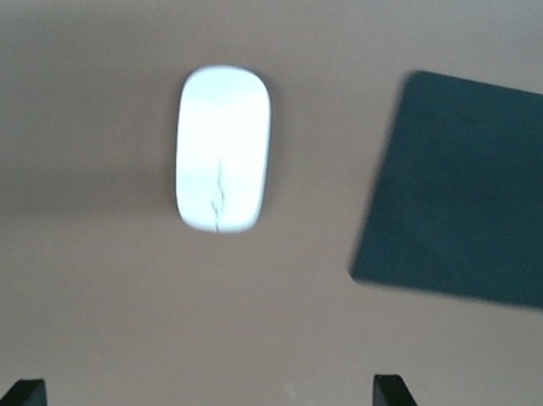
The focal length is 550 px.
Give me the width of the white mouse located at (225,105), please.
[A] 9.0 cm
[B] 20.0 cm
[C] 13.4 cm
[D] 6.0 cm
[D] 6.0 cm
What is the true length of the white mouse located at (225,105), not its size in pixels?
[A] 6.9 cm
[B] 2.5 cm
[C] 4.2 cm
[D] 11.4 cm
[D] 11.4 cm
Could you estimate how far the white mouse located at (225,105) is from the camera?
[A] 20.2 cm
[B] 36.0 cm
[C] 64.1 cm
[B] 36.0 cm
